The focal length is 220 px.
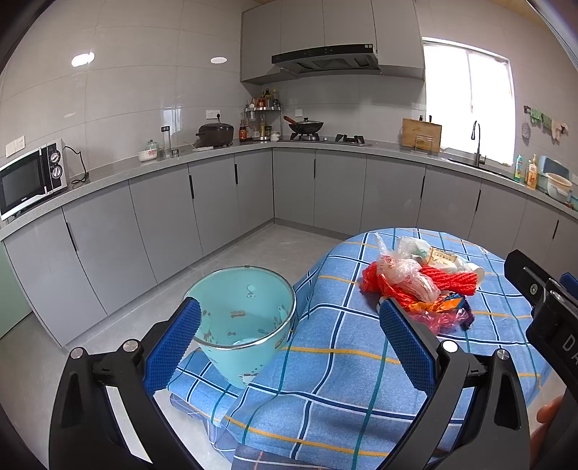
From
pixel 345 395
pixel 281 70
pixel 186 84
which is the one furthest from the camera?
pixel 281 70

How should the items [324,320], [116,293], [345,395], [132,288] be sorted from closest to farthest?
[345,395] < [324,320] < [116,293] < [132,288]

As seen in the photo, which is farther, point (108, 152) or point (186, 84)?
point (186, 84)

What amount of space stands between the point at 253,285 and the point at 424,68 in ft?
6.096

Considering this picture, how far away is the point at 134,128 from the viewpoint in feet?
3.983

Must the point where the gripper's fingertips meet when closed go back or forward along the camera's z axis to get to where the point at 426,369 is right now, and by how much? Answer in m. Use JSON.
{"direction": "back", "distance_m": 0.072}

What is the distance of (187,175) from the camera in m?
1.195

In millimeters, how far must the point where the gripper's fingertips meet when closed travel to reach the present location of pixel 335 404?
199

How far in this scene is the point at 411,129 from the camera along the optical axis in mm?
1517

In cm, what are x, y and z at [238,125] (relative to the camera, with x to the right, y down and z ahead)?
(-53.0, -118.5, 210.0)

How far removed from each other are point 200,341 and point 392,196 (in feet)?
4.948

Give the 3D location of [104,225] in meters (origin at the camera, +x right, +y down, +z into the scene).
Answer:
(-0.908, -0.063, 0.815)

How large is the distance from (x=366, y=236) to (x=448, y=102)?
6.083 ft

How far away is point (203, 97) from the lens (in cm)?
163.3

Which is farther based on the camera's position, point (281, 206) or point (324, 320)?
point (281, 206)

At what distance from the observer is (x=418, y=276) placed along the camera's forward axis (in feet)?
0.932

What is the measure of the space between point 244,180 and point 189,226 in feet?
1.873

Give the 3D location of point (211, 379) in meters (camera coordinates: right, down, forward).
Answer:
(-0.189, 0.340, 0.437)

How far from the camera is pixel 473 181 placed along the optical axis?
1.071 meters

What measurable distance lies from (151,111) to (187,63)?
564 millimetres

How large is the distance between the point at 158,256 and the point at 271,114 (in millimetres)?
1952

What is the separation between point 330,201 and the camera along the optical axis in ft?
5.711

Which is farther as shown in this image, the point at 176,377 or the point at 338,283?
the point at 176,377

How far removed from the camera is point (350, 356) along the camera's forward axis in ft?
0.863

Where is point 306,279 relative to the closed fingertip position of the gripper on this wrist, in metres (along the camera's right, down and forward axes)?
(0.045, 0.071, 0.437)

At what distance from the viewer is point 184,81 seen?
1399 mm

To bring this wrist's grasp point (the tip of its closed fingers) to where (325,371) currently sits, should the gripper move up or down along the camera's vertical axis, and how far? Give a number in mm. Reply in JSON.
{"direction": "down", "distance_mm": 154}
